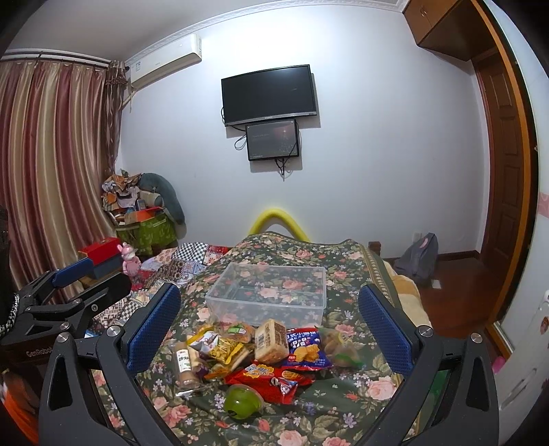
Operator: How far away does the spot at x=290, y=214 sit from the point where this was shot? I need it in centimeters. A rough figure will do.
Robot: 173 centimeters
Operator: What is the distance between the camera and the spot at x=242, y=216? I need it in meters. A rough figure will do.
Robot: 1.82 meters
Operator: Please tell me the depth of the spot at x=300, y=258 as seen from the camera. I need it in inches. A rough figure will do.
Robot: 32 inches
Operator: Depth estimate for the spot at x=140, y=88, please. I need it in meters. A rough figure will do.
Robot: 1.63 meters
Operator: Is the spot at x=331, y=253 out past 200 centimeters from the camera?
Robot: no
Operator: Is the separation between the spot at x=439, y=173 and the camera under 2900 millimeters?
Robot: yes
